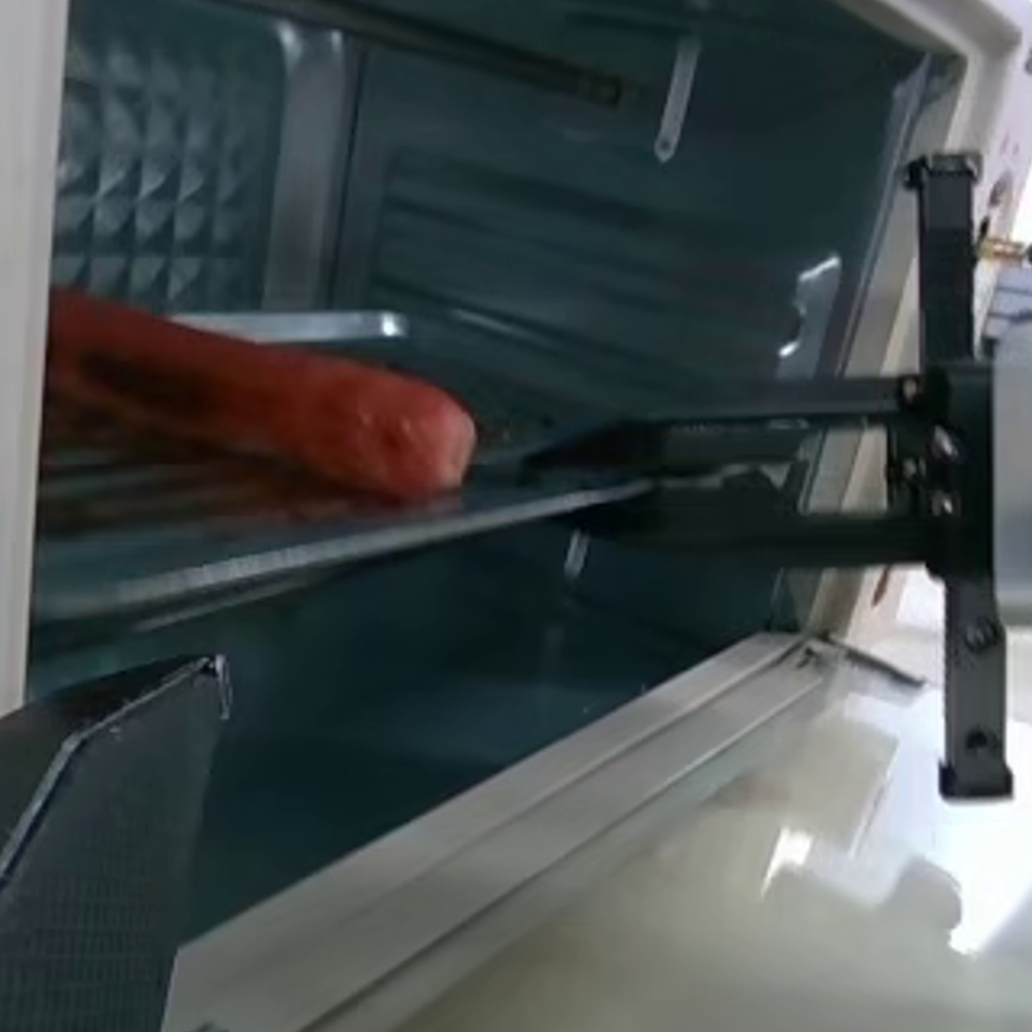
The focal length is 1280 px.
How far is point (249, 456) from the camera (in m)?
0.262
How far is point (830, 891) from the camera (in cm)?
30.3
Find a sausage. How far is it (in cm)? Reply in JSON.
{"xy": [366, 427], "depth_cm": 24.9}
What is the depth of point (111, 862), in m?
0.077
